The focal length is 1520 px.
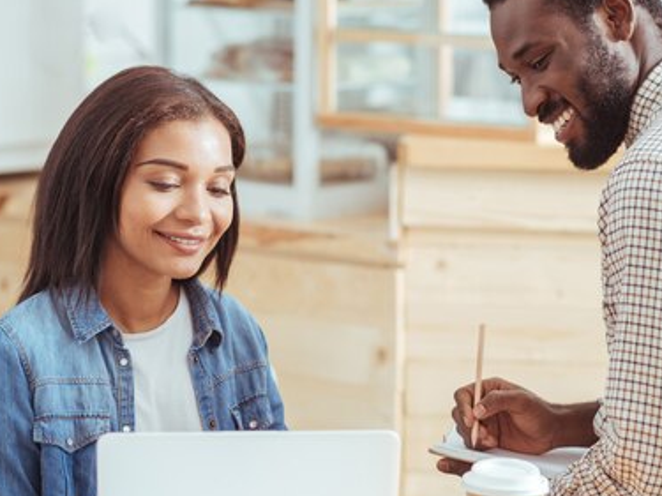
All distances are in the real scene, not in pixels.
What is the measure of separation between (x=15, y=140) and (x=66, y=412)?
2.05 metres

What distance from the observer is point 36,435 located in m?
1.73

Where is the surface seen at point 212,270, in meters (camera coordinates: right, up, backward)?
(-0.24, -0.05, -3.14)

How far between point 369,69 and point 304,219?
360 mm

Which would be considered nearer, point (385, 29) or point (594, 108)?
point (594, 108)

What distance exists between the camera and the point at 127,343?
6.02 ft

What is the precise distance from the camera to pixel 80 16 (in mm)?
3812

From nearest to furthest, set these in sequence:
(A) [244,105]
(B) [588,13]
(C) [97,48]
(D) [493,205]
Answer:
1. (B) [588,13]
2. (D) [493,205]
3. (A) [244,105]
4. (C) [97,48]

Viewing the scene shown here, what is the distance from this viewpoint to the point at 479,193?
2960mm

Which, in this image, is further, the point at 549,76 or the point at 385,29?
the point at 385,29

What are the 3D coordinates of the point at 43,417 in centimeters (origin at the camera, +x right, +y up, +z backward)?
(-33, -19, -173)

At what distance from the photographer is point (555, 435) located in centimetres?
181

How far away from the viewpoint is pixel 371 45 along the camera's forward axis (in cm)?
333

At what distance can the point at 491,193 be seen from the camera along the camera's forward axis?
296cm

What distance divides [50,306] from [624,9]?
2.49 feet

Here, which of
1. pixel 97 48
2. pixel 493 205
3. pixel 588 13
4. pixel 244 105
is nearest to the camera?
pixel 588 13

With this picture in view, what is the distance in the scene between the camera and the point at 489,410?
5.87 feet

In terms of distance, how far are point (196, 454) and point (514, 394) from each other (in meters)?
0.53

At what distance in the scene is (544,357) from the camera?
297cm

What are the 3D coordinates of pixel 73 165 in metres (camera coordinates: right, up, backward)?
(-0.30, 0.10, -1.79)

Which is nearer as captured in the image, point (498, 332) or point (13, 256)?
point (498, 332)

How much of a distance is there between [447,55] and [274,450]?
195 centimetres

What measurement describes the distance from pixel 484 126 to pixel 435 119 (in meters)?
0.17
